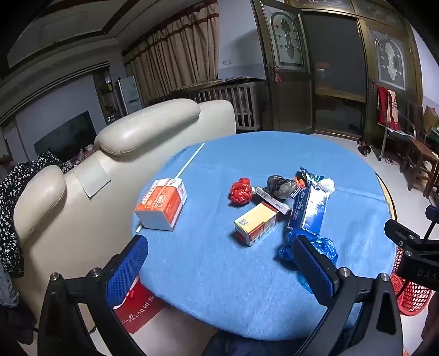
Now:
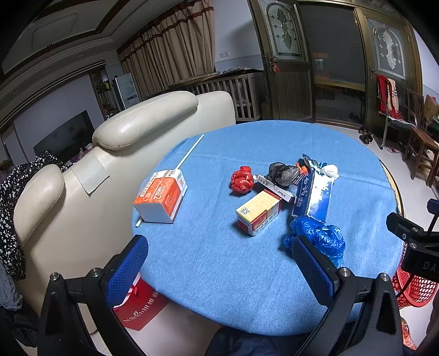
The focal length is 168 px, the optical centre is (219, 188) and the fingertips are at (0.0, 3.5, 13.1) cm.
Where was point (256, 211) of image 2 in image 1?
[253, 223]
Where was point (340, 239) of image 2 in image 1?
[332, 251]
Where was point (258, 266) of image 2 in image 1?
[254, 275]
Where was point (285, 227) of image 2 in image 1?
[281, 238]
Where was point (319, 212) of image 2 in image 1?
[313, 225]
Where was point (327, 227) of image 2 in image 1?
[320, 240]
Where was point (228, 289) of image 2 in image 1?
[225, 296]
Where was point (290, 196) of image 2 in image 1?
[287, 208]
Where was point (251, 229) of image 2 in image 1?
[248, 240]
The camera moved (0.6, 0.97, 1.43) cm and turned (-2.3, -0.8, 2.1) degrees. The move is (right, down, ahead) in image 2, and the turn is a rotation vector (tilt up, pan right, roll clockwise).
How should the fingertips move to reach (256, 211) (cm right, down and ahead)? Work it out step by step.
In image 1: (253, 223)
Lens distortion: small
Corrected for the turn = (253, 223) rotated by (2.3, 0.8, -2.1) degrees = (256, 215)
Shift in y = 215 - 211 = 4 px, too small to triangulate
Depth by eye ≈ 31.4 cm
Right of the camera ≈ 7.1 cm
Down from the camera ≈ 4.6 cm
From the fingertips = (right, down, depth) - fingertips = (7.1, 4.6, 31.4) - (0.0, 3.5, 13.1) = (7.1, 1.1, 18.3) cm
Between the fingers? no
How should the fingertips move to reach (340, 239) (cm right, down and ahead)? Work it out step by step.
In image 1: (332, 251)
Lens distortion: too large to triangulate
Depth by eye ≈ 21.3 cm
Right of the camera ≈ 19.7 cm
Down from the camera ≈ 8.4 cm
From the fingertips = (right, down, depth) - fingertips = (19.7, 8.4, 21.3) - (0.0, 3.5, 13.1) = (19.7, 4.9, 8.2) cm
Between the fingers? no
